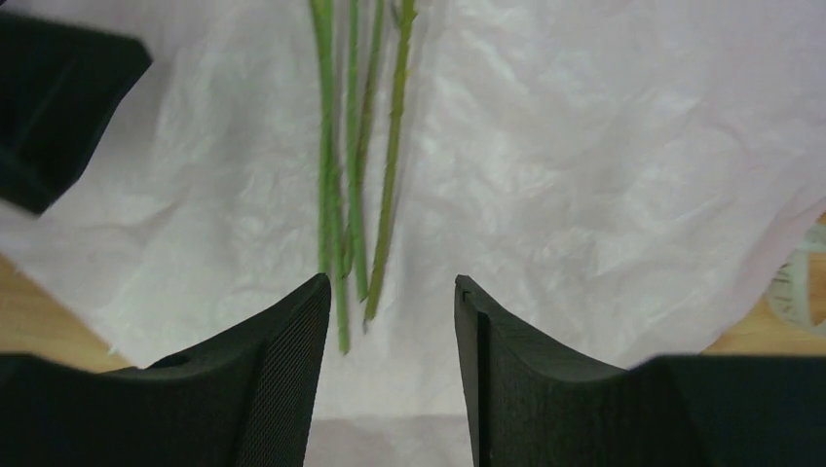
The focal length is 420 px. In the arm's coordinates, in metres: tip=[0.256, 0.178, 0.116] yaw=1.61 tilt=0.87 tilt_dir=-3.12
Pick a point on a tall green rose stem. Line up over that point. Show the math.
Tall green rose stem: pixel (399, 83)
Spot straight below the gripper: (395, 265)
Gap right in the picture ≈ 0.003 m
Gap up in the picture ≈ 0.105 m
Picture right, in the arm's axes = (cos(yaw), sin(yaw)) = (cos(1.61), sin(1.61)) = (-0.039, 0.999)
Picture up, in the arm's axes = (-sin(yaw), cos(yaw)) = (-0.999, -0.039)
Move = gap right × picture right + gap up × picture up = 0.003 × (-0.039, 0.999) + 0.105 × (-0.999, -0.039) = (-0.105, -0.001) m
Goal = tip + move = (0.256, 0.178) + (-0.105, -0.001) = (0.151, 0.177) m
Distance to move = √((-0.105)² + (-0.001)²) = 0.105 m
Already lined up (within 0.02 m)? 0.105 ≥ 0.02, so no
